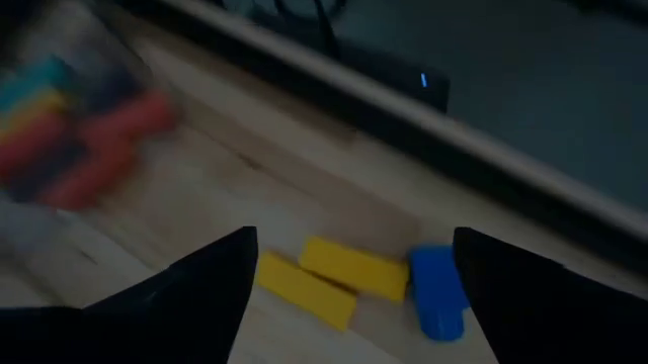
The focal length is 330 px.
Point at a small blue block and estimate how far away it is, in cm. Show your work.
Location: (441, 302)
Endpoints: (428, 245), (451, 340)
Apparent size = √((451 − 428)² + (340 − 245)²) = 98 px
Actual size ≈ 6.0 cm
Distance = focal length × actual size / apparent size = 330 × 6.0 / 98 = 20.2 cm
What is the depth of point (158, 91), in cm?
29.6
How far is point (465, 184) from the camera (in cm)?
24.3
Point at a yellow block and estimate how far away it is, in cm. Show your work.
Location: (322, 298)
Endpoints: (297, 305), (312, 275)
Apparent size = √((312 − 297)² + (305 − 275)²) = 34 px
Actual size ≈ 2.3 cm
Distance = focal length × actual size / apparent size = 330 × 2.3 / 34 = 22.3 cm
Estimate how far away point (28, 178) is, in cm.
27.6
